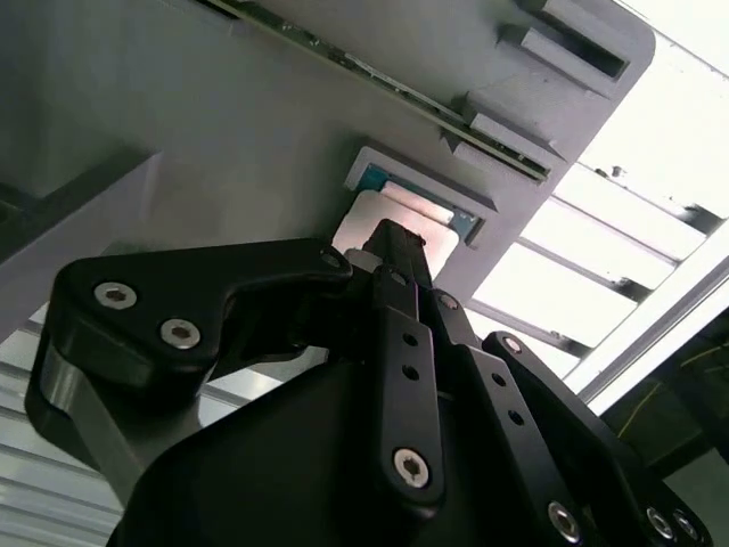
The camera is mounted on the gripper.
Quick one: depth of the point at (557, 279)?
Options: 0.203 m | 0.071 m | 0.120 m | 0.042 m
0.203 m
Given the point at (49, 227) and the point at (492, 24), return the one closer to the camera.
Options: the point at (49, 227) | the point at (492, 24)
the point at (49, 227)
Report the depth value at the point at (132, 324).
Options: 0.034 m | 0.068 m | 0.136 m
0.068 m
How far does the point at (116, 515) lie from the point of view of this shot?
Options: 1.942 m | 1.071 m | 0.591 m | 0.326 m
0.326 m
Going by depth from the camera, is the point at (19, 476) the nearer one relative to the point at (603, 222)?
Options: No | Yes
No
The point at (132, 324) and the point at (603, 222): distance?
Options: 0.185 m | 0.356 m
0.185 m
